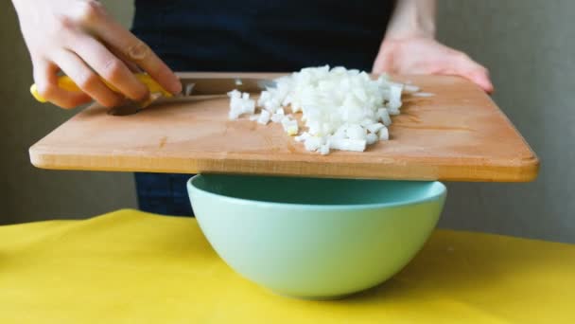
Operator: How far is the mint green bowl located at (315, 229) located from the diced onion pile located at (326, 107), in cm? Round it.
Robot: Around 18 centimeters.
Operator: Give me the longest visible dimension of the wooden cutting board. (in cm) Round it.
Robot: Around 40 centimeters.
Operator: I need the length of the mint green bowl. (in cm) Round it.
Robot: Around 17 centimeters.
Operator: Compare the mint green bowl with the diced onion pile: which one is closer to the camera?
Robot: The mint green bowl.
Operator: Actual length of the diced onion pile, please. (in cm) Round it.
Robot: Around 15 centimeters.
